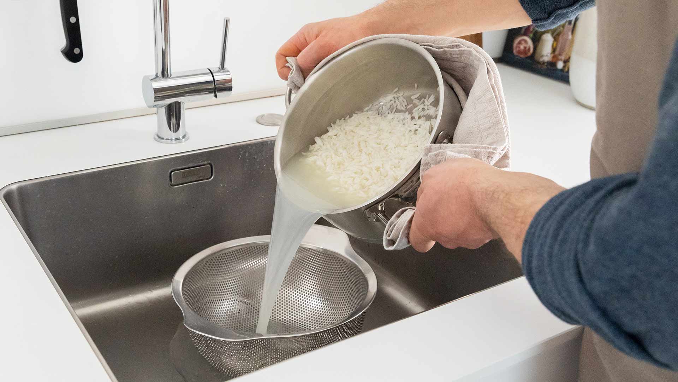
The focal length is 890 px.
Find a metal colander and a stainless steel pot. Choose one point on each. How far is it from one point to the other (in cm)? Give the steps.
Metal colander: pixel (297, 305), depth ≈ 111.6 cm
Stainless steel pot: pixel (355, 95), depth ≈ 103.5 cm
Difference in the image plane ≈ 26.2 cm
Depth difference = 111.6 - 103.5 = 8.1 cm
Straight-line distance = √(difference in the image plane² + depth difference²) = √(26.2² + 8.1²) = 27.4 cm
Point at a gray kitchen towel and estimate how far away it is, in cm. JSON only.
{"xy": [473, 118], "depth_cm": 87.6}
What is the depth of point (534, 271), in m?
0.69
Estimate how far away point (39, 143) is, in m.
1.14
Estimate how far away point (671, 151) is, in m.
0.61
